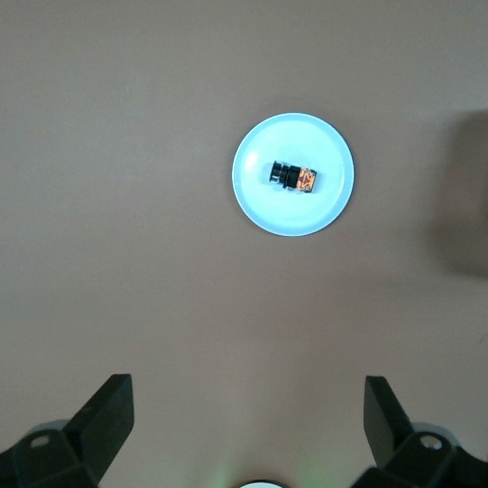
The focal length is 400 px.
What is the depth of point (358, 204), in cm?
62.4
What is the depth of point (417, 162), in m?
0.609
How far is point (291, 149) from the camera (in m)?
0.607
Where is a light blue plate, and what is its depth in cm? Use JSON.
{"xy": [298, 139], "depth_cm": 60.3}
